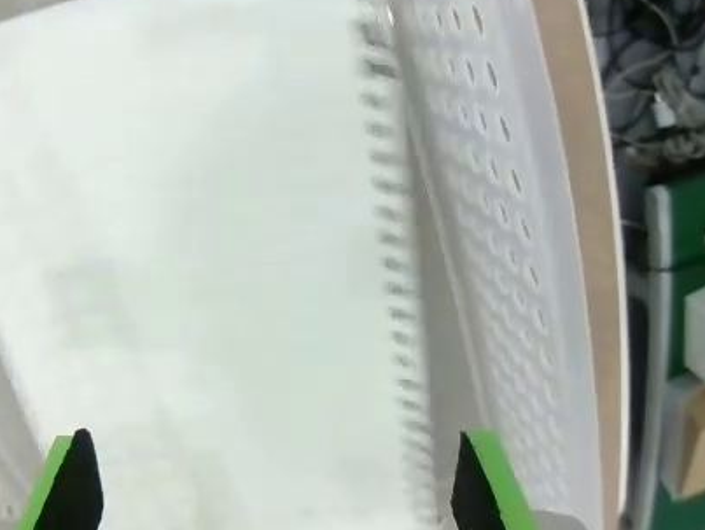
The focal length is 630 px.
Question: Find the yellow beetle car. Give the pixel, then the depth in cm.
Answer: Yellow beetle car not found.

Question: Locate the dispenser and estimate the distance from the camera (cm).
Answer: Not found.

